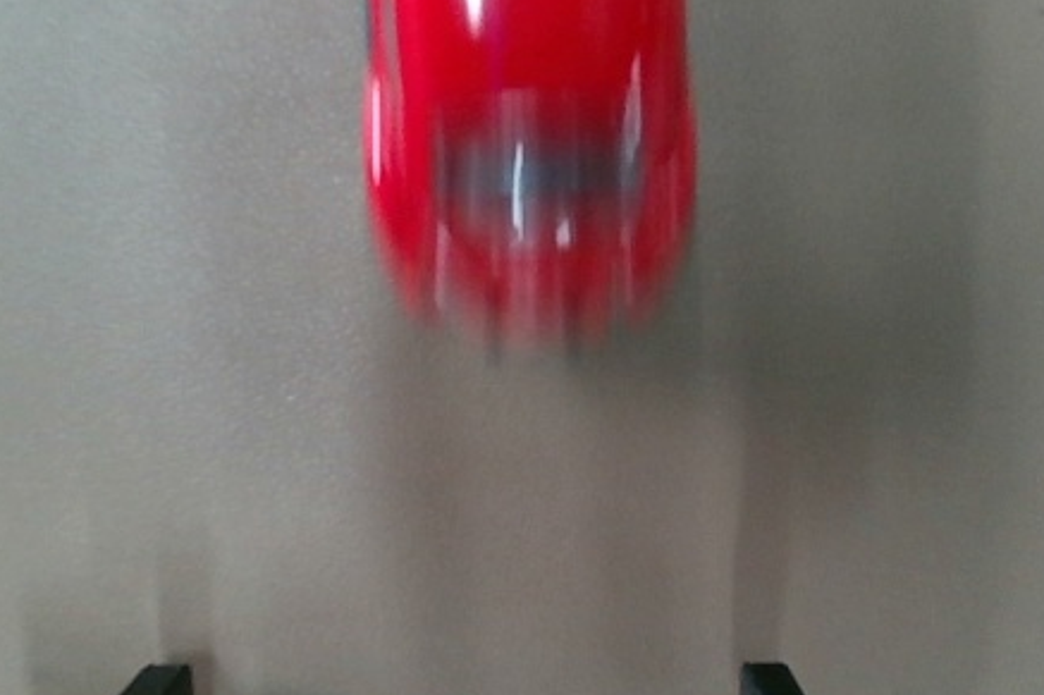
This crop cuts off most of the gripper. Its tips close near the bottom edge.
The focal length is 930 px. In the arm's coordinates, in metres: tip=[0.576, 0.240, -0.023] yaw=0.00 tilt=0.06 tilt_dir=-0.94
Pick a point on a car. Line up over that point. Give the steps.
Car: pixel (529, 118)
Going straight down, the gripper lands at: (470, 680)
Error right in the image ≈ 0.010 m
Error up in the image ≈ 0.094 m
Image right, in the arm's axes = (cos(yaw), sin(yaw)) = (cos(0.00), sin(0.00)) = (1.000, 0.000)
Image up, in the arm's axes = (-sin(yaw), cos(yaw)) = (0.000, 1.000)
Move = error right × image right + error up × image up = 0.010 × (1.000, 0.000) + 0.094 × (0.000, 1.000) = (0.010, 0.094) m
New position = tip + move = (0.576, 0.240) + (0.010, 0.094) = (0.586, 0.334) m
Distance to move = √(0.010² + 0.094²) = 0.095 m
Lined up before the move (within 0.02 m)? 0.095 ≥ 0.02, so no
